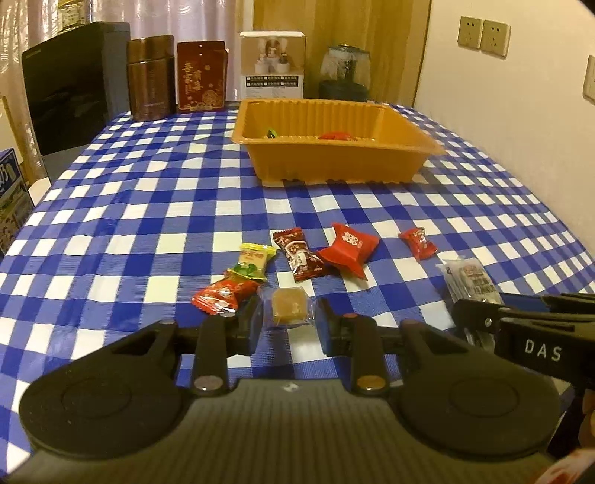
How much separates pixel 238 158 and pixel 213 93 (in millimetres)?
265

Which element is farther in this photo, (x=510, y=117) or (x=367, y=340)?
(x=510, y=117)

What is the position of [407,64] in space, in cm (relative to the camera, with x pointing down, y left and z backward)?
(-50.6, -34.8, -65.5)

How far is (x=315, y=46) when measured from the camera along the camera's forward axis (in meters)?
0.590

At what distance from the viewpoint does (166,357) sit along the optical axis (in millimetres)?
71

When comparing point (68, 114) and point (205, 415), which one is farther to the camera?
point (68, 114)

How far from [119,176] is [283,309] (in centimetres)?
32.5

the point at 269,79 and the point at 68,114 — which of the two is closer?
the point at 269,79

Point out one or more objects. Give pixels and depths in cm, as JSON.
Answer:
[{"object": "brown candy", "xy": [289, 306], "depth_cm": 14.7}]

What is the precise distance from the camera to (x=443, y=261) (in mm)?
247

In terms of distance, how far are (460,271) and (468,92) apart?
60.9 cm

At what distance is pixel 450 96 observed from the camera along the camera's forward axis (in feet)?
1.932

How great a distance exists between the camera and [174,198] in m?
0.302

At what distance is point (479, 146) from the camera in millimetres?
533

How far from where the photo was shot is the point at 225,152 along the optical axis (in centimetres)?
40.2

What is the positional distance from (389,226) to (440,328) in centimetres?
12.9

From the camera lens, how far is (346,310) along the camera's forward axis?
0.206 meters

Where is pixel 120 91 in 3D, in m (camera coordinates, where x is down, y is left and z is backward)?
(-0.457, 0.538, -0.675)
